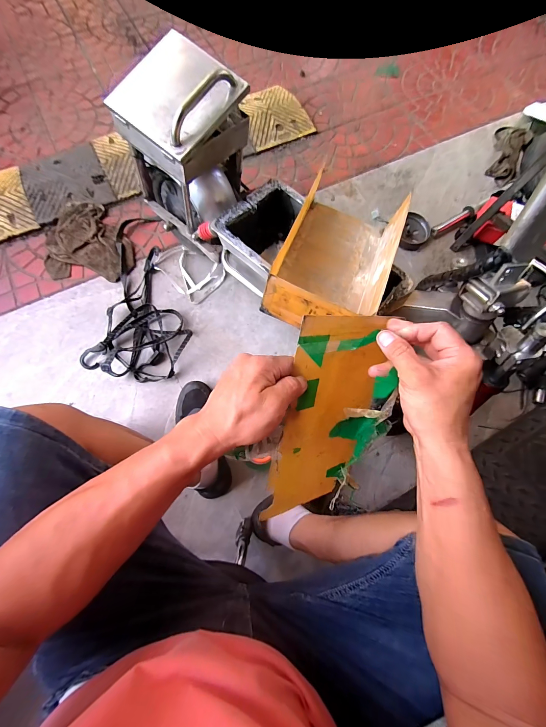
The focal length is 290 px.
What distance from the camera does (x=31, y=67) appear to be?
46.79 inches

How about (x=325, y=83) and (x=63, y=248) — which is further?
(x=325, y=83)

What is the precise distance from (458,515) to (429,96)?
5.165ft

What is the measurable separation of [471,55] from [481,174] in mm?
700

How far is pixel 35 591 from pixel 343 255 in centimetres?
64.1

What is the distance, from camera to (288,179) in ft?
3.145

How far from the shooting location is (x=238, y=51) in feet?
3.991

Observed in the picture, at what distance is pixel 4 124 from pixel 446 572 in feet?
5.799

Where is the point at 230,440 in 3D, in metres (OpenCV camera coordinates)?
(-0.042, 0.076, 0.284)

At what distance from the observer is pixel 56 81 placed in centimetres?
116.2

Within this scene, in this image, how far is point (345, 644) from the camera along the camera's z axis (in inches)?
13.97

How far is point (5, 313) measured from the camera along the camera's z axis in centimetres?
80.0

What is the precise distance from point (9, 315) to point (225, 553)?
859mm

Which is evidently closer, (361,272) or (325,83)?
(361,272)

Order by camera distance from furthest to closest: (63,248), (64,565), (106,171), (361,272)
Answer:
(106,171)
(63,248)
(361,272)
(64,565)

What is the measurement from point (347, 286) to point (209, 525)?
2.117ft

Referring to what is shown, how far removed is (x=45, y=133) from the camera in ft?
3.426

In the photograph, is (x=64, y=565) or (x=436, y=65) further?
(x=436, y=65)

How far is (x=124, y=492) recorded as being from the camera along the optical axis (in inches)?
10.25

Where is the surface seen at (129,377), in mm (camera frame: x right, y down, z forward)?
(-386, 36, 771)

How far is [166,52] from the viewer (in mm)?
540

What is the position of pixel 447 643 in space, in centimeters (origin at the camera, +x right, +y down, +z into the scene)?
(16.3, 26.0, 26.6)

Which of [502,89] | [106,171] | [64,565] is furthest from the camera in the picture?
[502,89]
